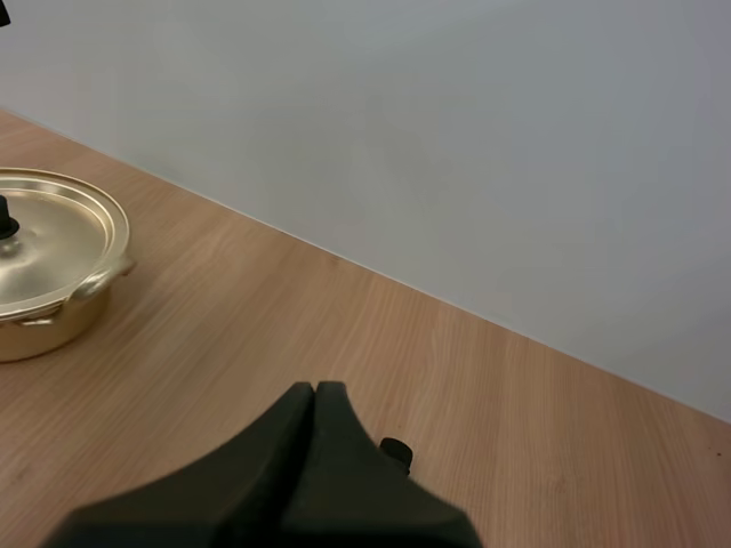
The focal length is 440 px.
Q: How far is the point at column 382, row 371 from me, looking through this camera? Answer in a sentence.
A: Measured from the camera, the point at column 382, row 371 is 41.5 cm away.
Q: Is it the point at column 549, row 266 or the point at column 137, row 160 that's closer to the camera? Answer in a sentence.
A: Between the point at column 549, row 266 and the point at column 137, row 160, the one closer to the camera is the point at column 549, row 266.
Q: What's the extra depth of the point at column 450, row 349 beyond the point at column 50, row 222? Answer in a sentence.
A: The depth gap between the point at column 50, row 222 and the farther point at column 450, row 349 is 11.4 cm.
Q: Please tell me the depth of the point at column 93, row 21 as seen from the camera. Answer in a sentence.
A: Relative to the camera, the point at column 93, row 21 sits at a depth of 43.9 cm.
Q: Could you work out the distance between the point at column 137, row 160 and the point at column 443, row 142? Answer in a sentence.
A: distance from the point at column 137, row 160 to the point at column 443, row 142 is roughly 37.0 cm
Q: From the camera, how far is the point at column 443, row 142? Answer in a sentence.
A: The distance from the camera to the point at column 443, row 142 is 40.6 cm.
